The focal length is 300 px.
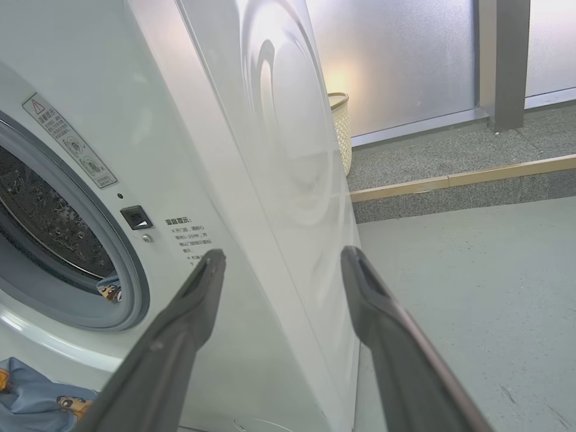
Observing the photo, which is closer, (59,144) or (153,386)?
(153,386)

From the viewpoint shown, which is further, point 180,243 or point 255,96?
point 255,96

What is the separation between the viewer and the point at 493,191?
85.7 cm

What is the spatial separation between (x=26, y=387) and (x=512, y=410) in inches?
25.78

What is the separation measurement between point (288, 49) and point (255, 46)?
100 millimetres

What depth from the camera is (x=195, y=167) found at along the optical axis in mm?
197

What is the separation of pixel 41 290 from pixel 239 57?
0.47 meters

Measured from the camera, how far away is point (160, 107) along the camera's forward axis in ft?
0.59

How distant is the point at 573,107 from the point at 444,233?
0.66 meters

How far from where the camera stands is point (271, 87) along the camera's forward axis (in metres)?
0.31

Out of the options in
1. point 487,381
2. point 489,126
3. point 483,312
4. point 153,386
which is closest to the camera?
point 153,386

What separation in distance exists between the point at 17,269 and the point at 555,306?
0.97 metres

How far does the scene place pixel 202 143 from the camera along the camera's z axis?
0.20 metres

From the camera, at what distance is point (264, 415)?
0.40m

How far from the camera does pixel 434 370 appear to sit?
0.07 meters

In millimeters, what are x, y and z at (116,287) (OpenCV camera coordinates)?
(-269, 112, 454)

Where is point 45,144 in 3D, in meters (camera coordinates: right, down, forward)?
(-0.205, -0.061, 0.240)

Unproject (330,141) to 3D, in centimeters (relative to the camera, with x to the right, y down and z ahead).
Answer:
(7.6, -13.5, 53.9)

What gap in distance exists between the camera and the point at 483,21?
0.87m

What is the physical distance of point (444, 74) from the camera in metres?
1.01

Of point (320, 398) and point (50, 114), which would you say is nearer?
point (50, 114)

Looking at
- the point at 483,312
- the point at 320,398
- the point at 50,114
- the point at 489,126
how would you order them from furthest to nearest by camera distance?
1. the point at 489,126
2. the point at 483,312
3. the point at 320,398
4. the point at 50,114

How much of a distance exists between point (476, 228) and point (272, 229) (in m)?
0.77
